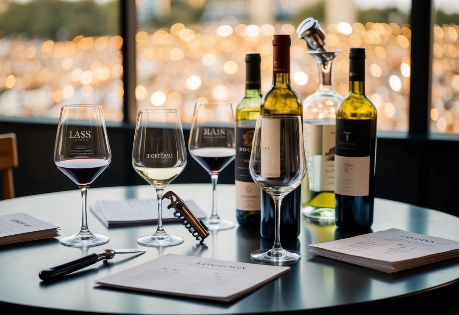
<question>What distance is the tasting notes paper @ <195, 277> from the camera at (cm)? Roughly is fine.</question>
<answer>approximately 106 centimeters</answer>
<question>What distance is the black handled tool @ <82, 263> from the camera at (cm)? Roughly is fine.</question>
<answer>approximately 110 centimeters</answer>
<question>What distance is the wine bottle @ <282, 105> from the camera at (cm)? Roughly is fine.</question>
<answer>approximately 128 centimeters</answer>
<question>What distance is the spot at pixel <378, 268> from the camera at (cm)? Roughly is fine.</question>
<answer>approximately 111 centimeters</answer>
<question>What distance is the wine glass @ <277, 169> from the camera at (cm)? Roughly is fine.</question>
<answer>approximately 111 centimeters</answer>
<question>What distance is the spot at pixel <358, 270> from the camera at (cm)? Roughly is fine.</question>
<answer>approximately 111 centimeters</answer>
